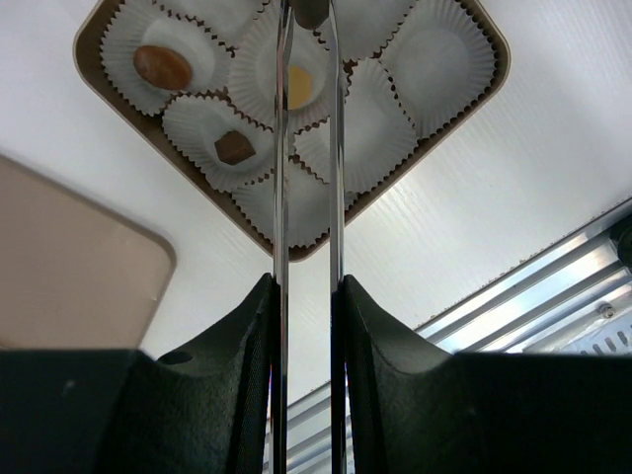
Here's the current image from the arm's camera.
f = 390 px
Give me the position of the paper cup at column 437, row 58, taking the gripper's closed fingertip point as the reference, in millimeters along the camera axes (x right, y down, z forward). (83, -137, 104)
